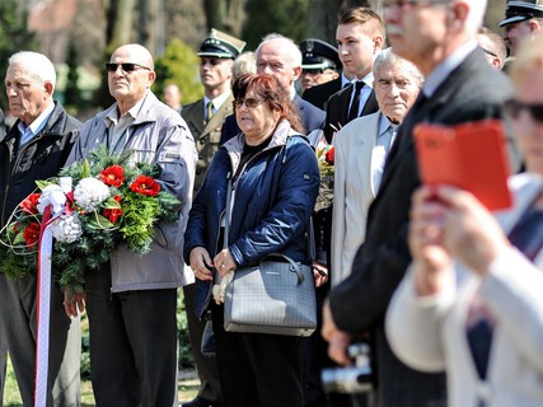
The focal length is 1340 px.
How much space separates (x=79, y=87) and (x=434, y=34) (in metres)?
39.4

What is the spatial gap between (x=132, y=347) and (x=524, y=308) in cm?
477

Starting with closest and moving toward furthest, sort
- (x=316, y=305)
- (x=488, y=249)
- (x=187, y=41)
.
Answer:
1. (x=488, y=249)
2. (x=316, y=305)
3. (x=187, y=41)

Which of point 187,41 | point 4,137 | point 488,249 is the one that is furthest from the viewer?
point 187,41

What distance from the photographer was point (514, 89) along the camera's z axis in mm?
2973

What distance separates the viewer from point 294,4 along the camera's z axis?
30.5 metres

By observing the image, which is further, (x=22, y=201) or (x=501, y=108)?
(x=22, y=201)

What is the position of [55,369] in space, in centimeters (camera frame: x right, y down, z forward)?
(-122, 94, 754)

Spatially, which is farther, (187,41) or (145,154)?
(187,41)

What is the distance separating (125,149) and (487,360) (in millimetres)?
4424

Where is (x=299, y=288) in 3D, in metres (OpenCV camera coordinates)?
(0.14, 0.41, 6.58)

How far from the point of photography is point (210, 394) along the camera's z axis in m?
9.59

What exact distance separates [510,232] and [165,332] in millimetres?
4297

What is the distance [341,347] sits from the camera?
3753mm

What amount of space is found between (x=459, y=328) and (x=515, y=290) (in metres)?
0.32

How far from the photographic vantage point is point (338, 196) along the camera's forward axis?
22.1 feet

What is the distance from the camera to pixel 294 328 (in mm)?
6522

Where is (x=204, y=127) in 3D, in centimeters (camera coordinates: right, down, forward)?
(-46, -52, 912)

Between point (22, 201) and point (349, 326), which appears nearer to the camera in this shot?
point (349, 326)

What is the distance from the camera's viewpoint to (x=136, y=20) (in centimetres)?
4085

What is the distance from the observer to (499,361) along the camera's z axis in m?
2.96

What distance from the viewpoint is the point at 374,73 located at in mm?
6708

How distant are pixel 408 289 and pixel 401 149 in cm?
91
